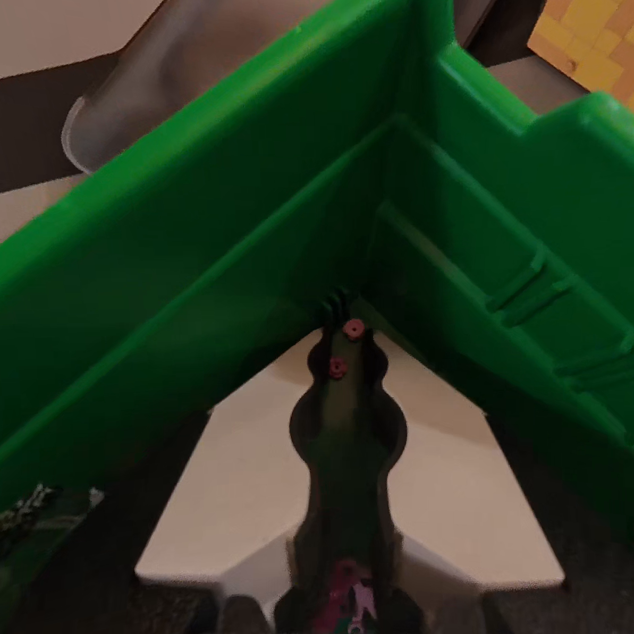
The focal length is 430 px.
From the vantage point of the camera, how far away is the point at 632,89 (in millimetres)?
175

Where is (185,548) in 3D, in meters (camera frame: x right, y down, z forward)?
(-0.021, 0.037, 0.064)

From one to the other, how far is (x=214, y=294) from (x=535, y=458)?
0.072m

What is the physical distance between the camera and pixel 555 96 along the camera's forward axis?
190mm

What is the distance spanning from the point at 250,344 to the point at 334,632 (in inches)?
3.77

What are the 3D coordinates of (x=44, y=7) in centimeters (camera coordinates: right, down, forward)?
(-10.9, -12.3, 20.3)

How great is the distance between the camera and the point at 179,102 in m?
0.173

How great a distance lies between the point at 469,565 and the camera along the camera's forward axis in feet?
0.193

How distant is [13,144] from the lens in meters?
0.184

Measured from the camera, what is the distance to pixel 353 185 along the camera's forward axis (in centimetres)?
9.8

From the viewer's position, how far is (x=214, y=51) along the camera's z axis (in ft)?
0.594

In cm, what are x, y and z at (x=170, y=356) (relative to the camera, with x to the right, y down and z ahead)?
(-3.0, 0.9, 9.2)

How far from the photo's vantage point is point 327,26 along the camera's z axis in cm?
6.7

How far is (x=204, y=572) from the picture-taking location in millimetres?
60

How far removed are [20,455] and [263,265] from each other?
56 millimetres

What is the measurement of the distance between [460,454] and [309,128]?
0.214ft
